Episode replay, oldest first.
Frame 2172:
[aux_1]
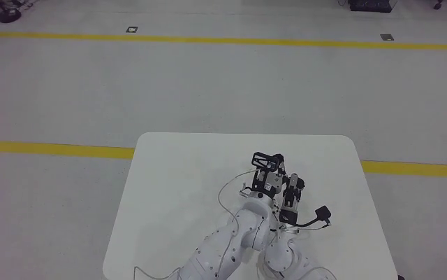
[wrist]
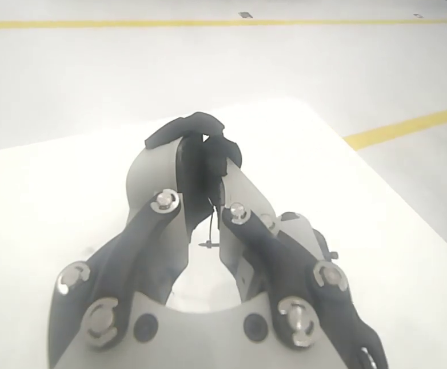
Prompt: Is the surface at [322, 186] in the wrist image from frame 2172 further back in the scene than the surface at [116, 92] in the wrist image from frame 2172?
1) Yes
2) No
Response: 2

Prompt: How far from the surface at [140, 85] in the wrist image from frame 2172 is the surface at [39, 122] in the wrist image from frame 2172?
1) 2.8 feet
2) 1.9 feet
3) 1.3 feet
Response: 2

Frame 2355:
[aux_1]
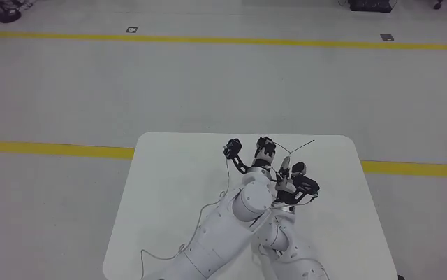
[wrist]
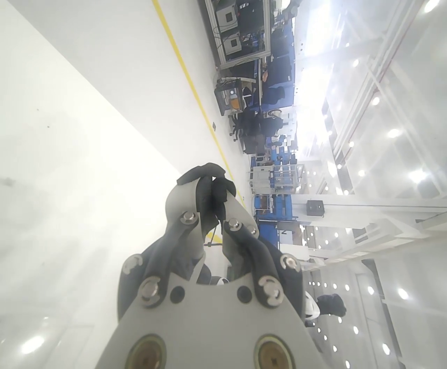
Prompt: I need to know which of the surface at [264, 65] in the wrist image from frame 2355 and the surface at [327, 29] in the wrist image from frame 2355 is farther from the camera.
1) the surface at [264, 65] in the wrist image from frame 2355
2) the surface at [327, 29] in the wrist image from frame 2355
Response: 2

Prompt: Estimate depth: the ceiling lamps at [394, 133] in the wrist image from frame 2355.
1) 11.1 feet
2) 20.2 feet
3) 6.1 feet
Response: 2

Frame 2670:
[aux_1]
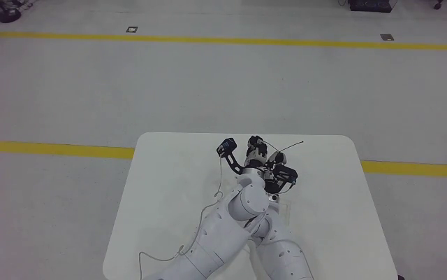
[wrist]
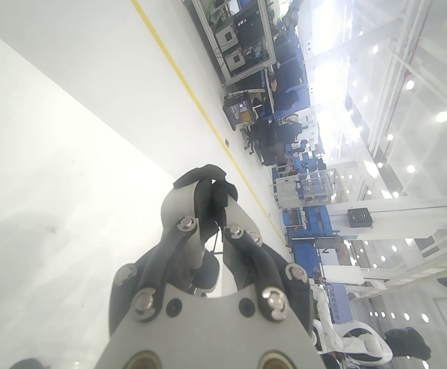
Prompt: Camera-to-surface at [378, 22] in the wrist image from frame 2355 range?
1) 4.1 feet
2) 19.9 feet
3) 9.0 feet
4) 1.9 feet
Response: 2

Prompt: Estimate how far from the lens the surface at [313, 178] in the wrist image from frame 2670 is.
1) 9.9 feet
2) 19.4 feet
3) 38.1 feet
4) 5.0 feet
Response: 2

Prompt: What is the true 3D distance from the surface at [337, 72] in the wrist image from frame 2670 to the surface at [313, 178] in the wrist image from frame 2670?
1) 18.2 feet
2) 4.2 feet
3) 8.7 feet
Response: 1

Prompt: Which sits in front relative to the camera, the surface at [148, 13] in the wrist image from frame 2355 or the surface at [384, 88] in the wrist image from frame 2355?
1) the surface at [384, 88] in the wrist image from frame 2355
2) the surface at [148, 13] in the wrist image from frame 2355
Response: 2

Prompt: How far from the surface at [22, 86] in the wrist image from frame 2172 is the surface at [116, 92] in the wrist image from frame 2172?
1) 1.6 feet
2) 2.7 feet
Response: 1

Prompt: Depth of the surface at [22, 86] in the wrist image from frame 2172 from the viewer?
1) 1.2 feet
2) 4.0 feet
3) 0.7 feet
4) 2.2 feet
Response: 2

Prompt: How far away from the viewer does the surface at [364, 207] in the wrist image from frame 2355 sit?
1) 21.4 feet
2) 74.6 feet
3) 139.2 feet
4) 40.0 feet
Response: 1

